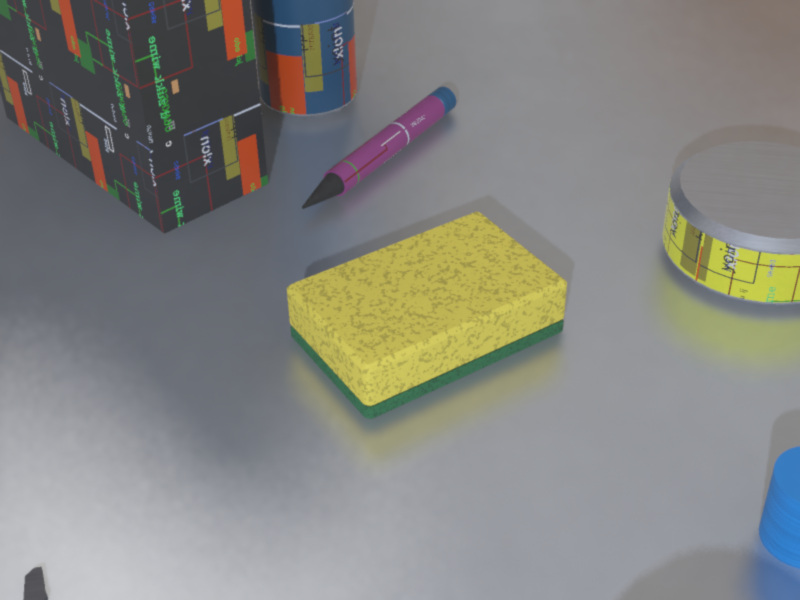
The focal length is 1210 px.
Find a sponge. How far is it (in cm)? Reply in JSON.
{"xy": [425, 312], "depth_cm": 47.2}
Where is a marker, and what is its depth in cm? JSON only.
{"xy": [383, 146], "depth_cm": 59.9}
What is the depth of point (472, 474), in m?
0.441
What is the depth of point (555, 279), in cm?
48.7
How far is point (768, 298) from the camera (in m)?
0.507
